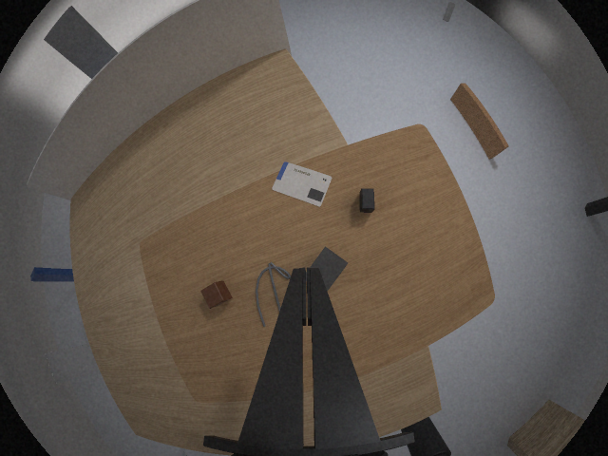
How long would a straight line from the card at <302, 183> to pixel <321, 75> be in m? 1.395m
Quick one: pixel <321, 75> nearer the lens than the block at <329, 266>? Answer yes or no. no
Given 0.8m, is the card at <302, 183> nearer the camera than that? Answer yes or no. yes
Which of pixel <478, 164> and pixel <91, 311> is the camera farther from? pixel <478, 164>
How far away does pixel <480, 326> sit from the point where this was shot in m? 0.901m
